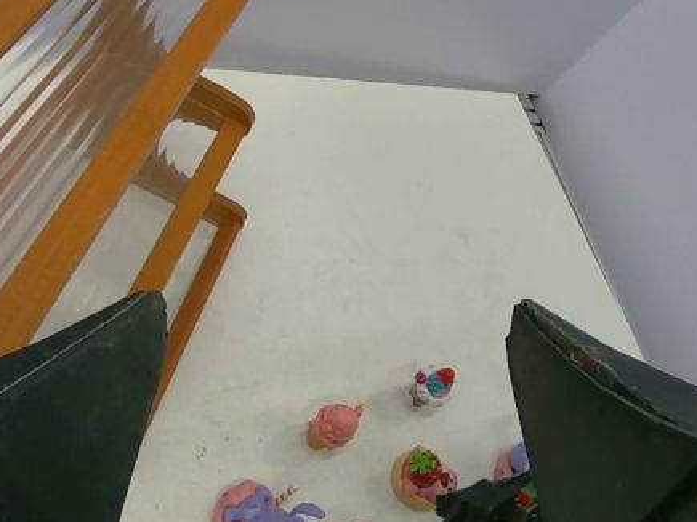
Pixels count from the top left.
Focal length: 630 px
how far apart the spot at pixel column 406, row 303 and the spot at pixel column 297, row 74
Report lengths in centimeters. 35.3 centimeters
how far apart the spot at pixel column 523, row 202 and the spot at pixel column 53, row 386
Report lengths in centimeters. 88.2 centimeters
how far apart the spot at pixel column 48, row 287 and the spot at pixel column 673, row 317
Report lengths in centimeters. 85.9 centimeters
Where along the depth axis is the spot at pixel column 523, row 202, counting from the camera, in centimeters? 91.9 centimeters
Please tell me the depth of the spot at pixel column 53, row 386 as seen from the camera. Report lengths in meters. 0.096 meters
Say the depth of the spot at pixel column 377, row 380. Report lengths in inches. 26.3 inches
